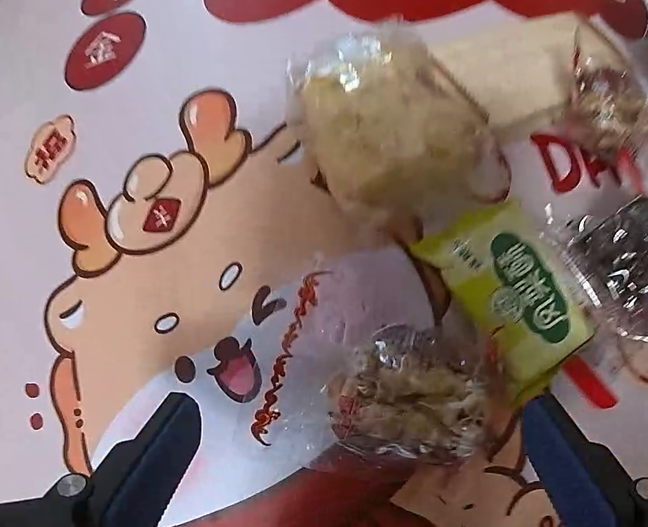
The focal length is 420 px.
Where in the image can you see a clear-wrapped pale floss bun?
(393, 126)

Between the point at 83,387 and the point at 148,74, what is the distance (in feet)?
0.488

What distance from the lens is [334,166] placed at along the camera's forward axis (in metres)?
0.143

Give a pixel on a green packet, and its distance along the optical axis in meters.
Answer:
(508,298), 0.134 meters

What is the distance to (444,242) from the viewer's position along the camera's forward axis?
0.477 ft

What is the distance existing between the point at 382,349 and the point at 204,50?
0.541 feet

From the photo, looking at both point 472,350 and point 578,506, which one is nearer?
point 578,506

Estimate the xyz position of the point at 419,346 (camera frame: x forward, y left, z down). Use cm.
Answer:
(12.5, -2.9, 2.5)

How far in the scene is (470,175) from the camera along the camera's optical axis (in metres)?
0.149

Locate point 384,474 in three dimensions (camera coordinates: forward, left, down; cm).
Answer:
(13.7, -2.1, 7.5)

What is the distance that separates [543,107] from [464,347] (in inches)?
4.42

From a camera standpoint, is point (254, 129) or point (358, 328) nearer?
point (358, 328)

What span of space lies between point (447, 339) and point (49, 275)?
16.6 centimetres

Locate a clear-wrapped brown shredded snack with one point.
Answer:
(409,402)

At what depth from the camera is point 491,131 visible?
15.7cm

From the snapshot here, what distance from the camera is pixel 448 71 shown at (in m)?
0.163

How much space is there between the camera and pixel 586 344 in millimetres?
130

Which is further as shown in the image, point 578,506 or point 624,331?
point 624,331

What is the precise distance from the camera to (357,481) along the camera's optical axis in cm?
13.6

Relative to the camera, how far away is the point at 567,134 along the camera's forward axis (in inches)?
6.54
